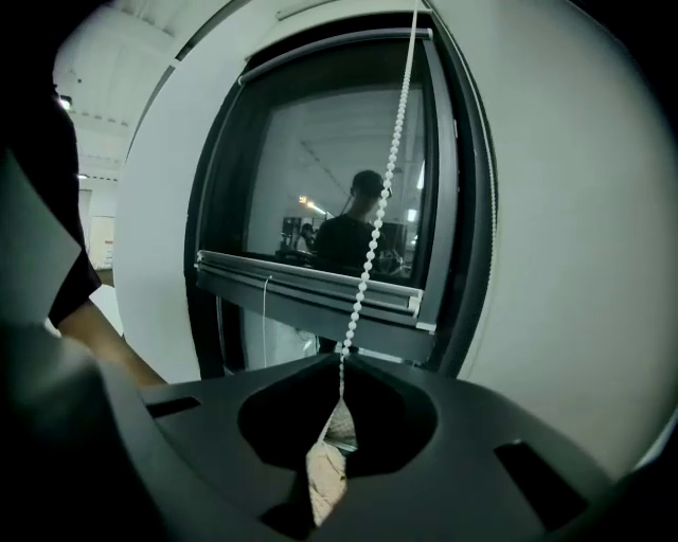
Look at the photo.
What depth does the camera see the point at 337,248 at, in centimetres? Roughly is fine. 32 cm
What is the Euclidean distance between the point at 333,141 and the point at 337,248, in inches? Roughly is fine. 10 in
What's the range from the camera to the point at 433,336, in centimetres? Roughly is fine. 26 cm
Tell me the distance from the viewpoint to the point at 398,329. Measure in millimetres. 277 mm
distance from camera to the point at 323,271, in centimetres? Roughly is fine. 31 cm
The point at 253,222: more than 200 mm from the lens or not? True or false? true
